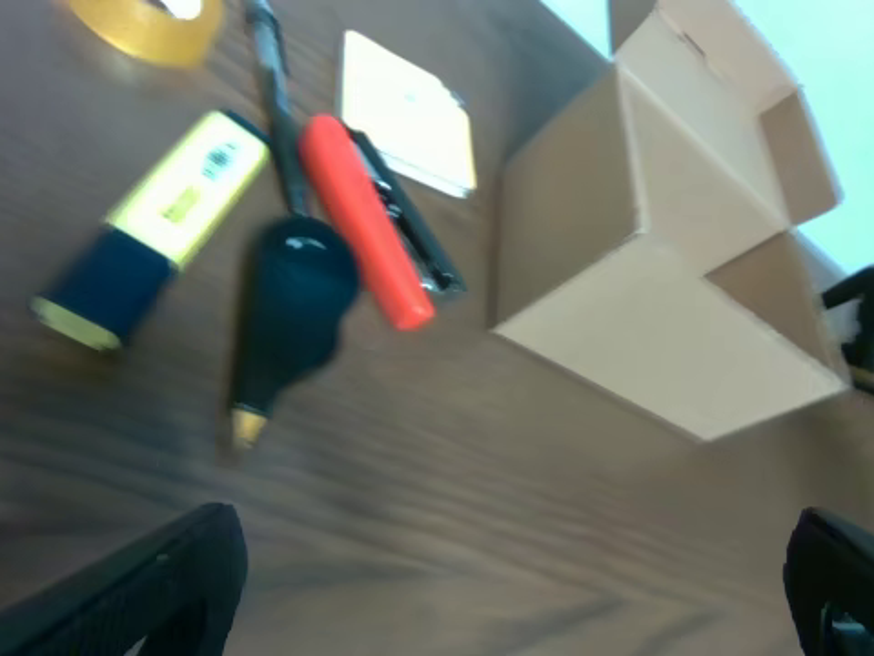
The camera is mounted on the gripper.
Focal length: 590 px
Question: How far ahead of the fingertips, along the approach axis, is the yellow tape roll at <164, 37>? I need it in cm.
Answer: 19.2 centimetres

Question: How far do the fingertips need to slide left or right to match up with the yellow highlighter? I need it in cm.
Answer: 11.6 centimetres to the left

Question: Would a 8 centimetres advance of the TCP along its approach vector fall short of the yellow highlighter? Return a boolean.
Answer: True

Question: Which way and how far, horizontally and vertically, to line the fingers up with the yellow tape roll at <164, 37>? I need it in cm.
Answer: 13.9 centimetres to the left / 7.4 centimetres up

